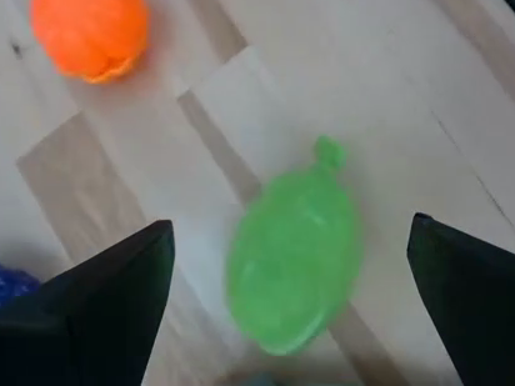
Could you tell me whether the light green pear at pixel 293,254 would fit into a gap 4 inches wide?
Yes.
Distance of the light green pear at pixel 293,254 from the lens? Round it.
~5 inches.
